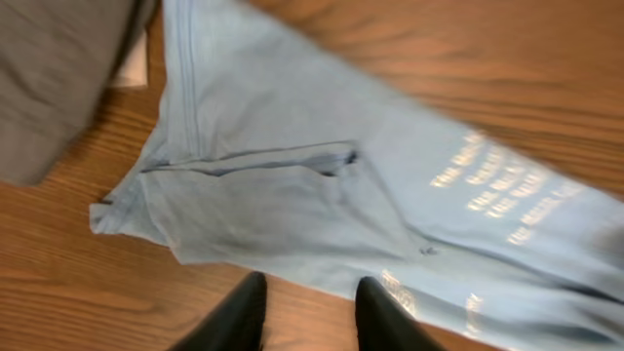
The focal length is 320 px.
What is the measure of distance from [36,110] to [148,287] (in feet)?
0.547

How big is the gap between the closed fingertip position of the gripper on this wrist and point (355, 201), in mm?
167

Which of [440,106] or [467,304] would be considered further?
[467,304]

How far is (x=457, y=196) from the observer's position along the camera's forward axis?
0.839 ft

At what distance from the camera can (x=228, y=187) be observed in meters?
0.258

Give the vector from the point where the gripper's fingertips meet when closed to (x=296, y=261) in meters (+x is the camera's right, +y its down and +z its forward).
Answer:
(-0.013, 0.039, 0.174)

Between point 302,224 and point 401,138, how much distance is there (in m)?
0.106

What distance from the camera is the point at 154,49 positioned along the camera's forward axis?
0.779ft

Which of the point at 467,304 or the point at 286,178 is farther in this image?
the point at 467,304

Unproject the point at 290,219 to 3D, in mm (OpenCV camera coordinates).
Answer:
(-19, 36, 266)

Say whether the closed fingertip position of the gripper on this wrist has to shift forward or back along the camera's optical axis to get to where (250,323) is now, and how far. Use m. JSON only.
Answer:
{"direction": "back", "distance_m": 0.019}

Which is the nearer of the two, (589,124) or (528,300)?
(589,124)

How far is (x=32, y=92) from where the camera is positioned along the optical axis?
0.181 m

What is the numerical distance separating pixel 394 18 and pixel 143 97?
20.1 centimetres

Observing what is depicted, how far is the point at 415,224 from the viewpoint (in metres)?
0.263

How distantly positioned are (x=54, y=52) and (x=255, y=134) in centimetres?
13.1

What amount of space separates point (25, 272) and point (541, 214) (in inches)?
17.37

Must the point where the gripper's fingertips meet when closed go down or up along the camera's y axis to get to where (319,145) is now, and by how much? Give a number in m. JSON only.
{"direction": "up", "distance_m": 0.058}

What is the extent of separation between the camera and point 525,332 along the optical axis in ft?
0.950

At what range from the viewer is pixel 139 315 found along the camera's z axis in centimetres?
28.4

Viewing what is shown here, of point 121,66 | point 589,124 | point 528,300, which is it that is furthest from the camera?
point 528,300

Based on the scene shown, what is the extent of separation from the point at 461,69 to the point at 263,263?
0.744 feet

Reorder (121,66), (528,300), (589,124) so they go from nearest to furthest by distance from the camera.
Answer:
1. (121,66)
2. (589,124)
3. (528,300)

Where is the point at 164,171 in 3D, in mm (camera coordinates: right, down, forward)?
(-117, -4, 247)

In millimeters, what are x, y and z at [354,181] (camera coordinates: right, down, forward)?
(33, 4, 255)

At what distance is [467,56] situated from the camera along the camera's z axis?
0.244 metres

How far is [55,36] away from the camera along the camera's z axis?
0.574 ft
